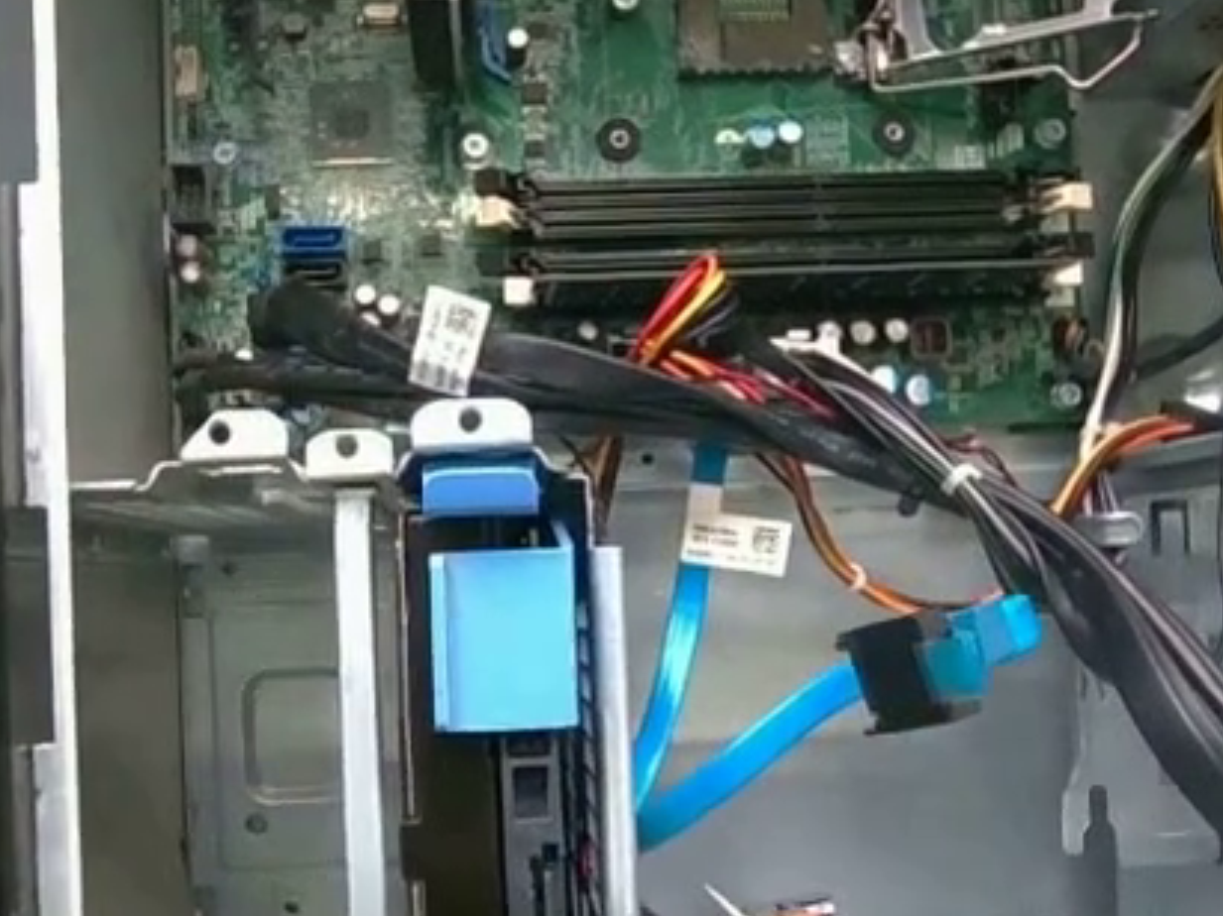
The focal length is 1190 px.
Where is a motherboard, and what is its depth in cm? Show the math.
Location: (757, 75)
Opposite edges: (168, 118), (1069, 118)
Size in pixels = 1069 - 168 = 901 px
Actual size ≈ 24.4 cm
Depth = focal length * actual size / size in pixels = 1190 * 24.4 / 901 = 32.2 cm
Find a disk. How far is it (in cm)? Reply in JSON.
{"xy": [504, 620], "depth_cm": 17.2}
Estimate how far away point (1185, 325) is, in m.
0.329
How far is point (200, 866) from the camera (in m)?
0.319
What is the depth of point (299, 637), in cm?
32.4
